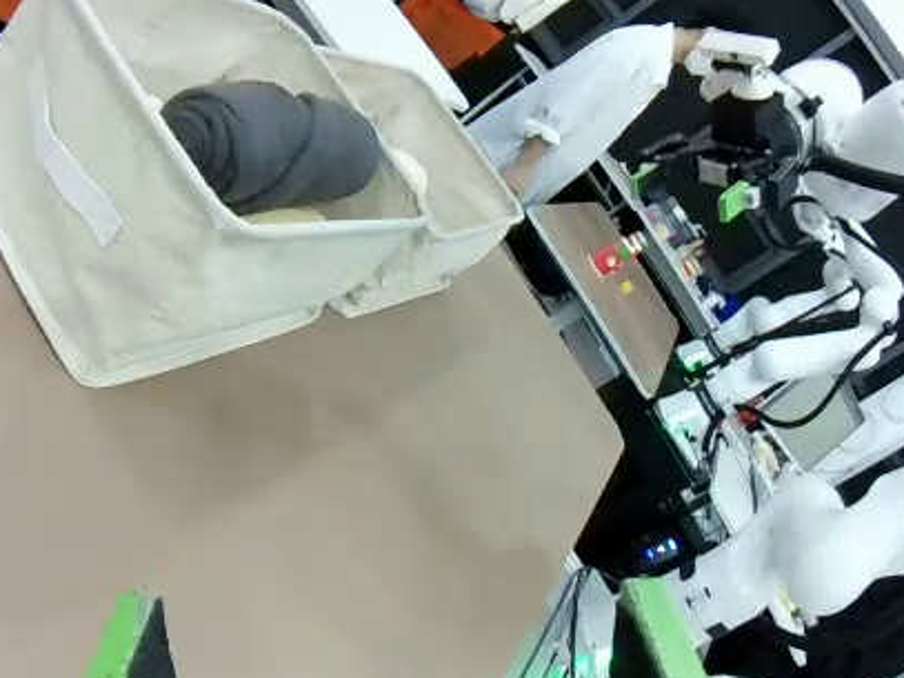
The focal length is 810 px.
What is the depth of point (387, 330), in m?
0.757
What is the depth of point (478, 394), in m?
0.835
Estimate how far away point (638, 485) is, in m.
2.023
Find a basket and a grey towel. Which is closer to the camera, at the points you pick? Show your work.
Basket: at (118, 172), depth ≈ 38.5 cm
Grey towel: at (274, 141), depth ≈ 45.5 cm
Comparison: 38.5 < 45.5
Closer: basket
